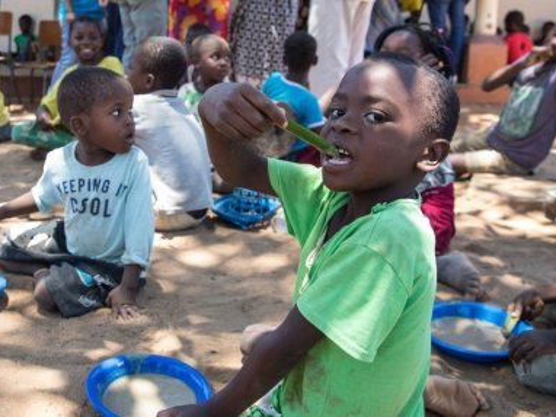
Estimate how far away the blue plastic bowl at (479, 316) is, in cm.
278.7
